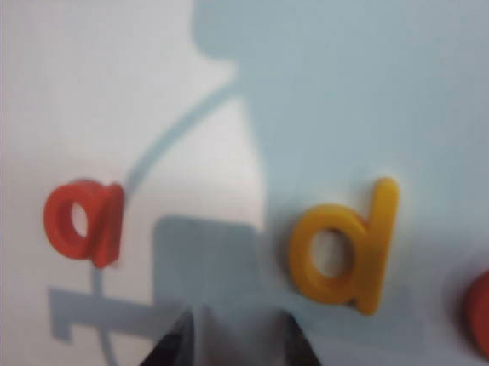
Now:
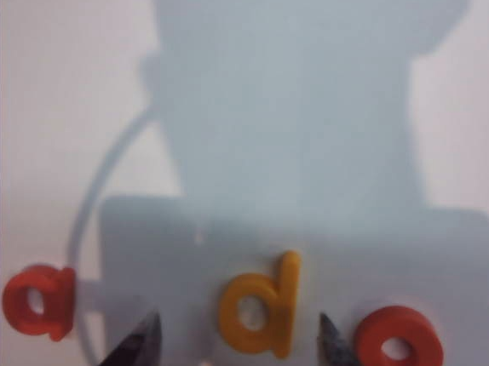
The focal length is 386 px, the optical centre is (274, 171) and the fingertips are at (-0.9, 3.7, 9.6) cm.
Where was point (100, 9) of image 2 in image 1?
out of view
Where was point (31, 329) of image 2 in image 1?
[73, 252]
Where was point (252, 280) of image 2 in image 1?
[334, 211]
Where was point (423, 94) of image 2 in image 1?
out of view
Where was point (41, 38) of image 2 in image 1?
out of view
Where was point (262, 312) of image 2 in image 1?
[344, 254]
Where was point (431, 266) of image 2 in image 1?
out of view
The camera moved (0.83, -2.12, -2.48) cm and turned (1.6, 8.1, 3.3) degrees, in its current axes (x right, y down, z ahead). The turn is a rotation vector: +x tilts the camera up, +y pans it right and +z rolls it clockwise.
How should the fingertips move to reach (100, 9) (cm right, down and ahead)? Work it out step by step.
Match in image 1: out of view, so can't triangulate
Depth ≈ 10.9 cm
Right of the camera = (x − centre x) × depth ÷ focal length = (100 − 274) × 10.9 ÷ 386 = -4.9 cm
Down from the camera = (y − centre y) × depth ÷ focal length = (9 − 171) × 10.9 ÷ 386 = -4.6 cm
From the fingertips = (right, down, depth) − fingertips = (-4.9, -4.6, 10.9) − (-0.9, 3.7, 9.6) = (-4.0, -8.3, 1.3) cm
Is that point where the fingertips would close? no
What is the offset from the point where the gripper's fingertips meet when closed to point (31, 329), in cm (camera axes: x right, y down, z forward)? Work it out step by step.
Match in image 1: (73, 252)
Lens distortion: small
With the camera's turn undone = (73, 252) rotated by (-1.6, -8.1, -3.3) degrees = (2, 285)
Parallax in y = 285 − 329 = -44 px
Pixels from centre = 285 − 171 = 114 px
Depth = (focal length × move down − pixels from centre × move ahead) ÷ parallax = (386 × (-2.12) − 114 × (-2.48)) ÷ (-44) = (-818.32 − (-282.72)) ÷ (-44) = -535.6 ÷ (-44) = 12.2 cm
Right of the camera = (x − centre x) × depth ÷ focal length = (31 − 274) × 12.2 ÷ 386 = -7.7 cm
Down from the camera = (y − centre y) × depth ÷ focal length = (329 − 171) × 12.2 ÷ 386 = 5.0 cm
From the fingertips = (right, down, depth) − fingertips = (-7.7, 5.0, 12.2) − (-0.9, 3.7, 9.6) = (-6.8, 1.3, 2.6) cm
Is that point where the fingertips would close? no
